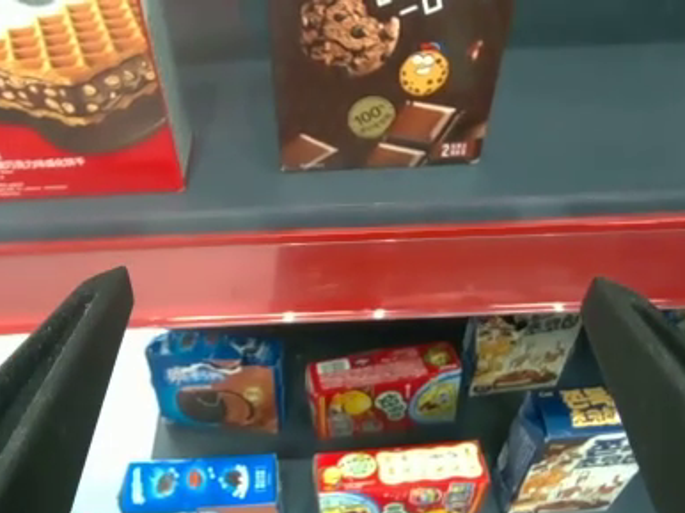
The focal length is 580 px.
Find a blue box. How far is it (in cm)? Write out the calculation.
Pixel: (217, 370)
Opposite edges: (151, 374), (280, 385)
Size in pixels = sqrt((280 - 151)^2 + (385 - 374)^2) = 129 px
Physical size: about 13.3 cm
Depth = focal length * physical size / size in pixels = 580 * 13.3 / 129 = 59.8 cm
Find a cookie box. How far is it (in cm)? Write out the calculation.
Pixel: (391, 489)
Opposite edges: (318, 494), (488, 480)
Size in pixels = sqrt((488 - 318)^2 + (494 - 480)^2) = 171 px
Physical size: about 14.9 cm
Depth = focal length * physical size / size in pixels = 580 * 14.9 / 171 = 50.5 cm
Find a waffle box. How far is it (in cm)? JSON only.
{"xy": [36, 78], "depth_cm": 21.3}
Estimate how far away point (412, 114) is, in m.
0.237
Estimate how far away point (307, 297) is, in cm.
24.8
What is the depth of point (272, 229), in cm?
24.2
